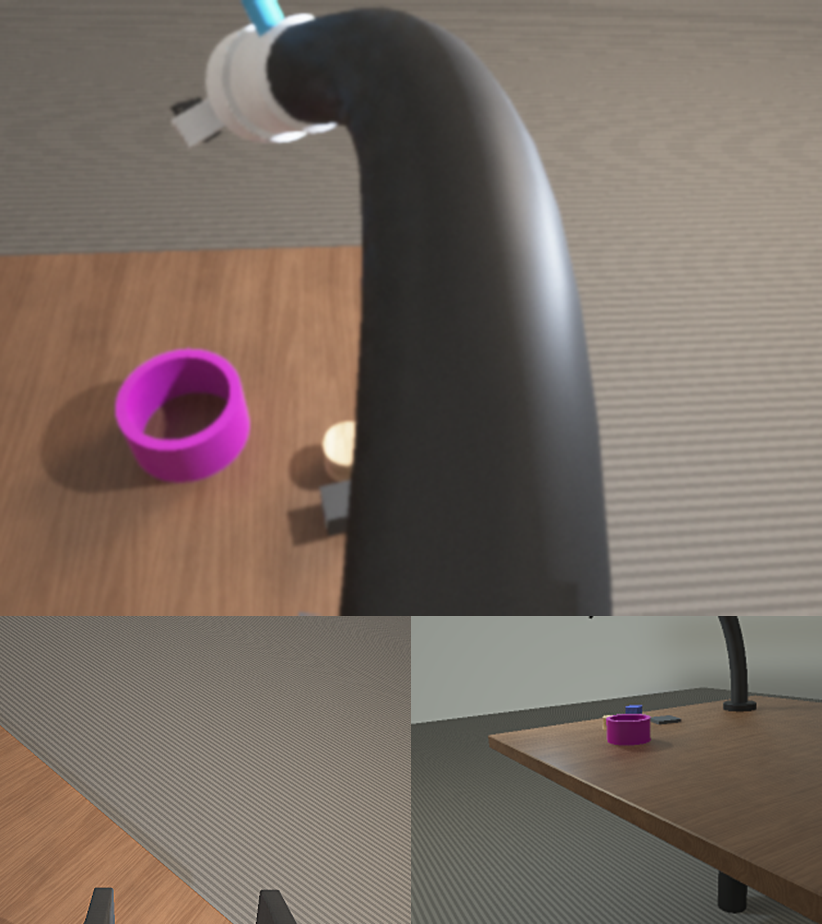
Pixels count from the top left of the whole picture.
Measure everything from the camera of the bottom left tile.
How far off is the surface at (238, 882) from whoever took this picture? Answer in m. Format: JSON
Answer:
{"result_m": 1.11}
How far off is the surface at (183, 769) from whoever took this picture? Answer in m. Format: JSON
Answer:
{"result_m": 1.37}
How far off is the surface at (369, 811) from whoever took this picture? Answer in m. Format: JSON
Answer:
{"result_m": 1.48}
